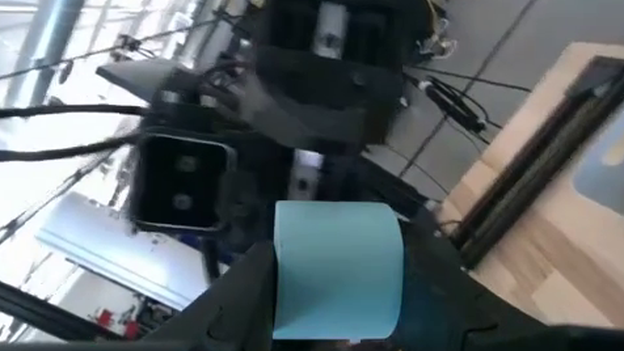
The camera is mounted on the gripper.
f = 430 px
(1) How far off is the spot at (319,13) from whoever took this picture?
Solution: about 17.6 centimeters
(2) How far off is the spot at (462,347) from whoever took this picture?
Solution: about 6.5 centimeters
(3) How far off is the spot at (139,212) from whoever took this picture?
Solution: about 18.3 centimeters
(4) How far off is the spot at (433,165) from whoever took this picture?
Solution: about 264.2 centimeters
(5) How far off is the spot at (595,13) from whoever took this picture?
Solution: about 206.3 centimeters
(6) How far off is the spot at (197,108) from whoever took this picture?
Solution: about 19.9 centimeters
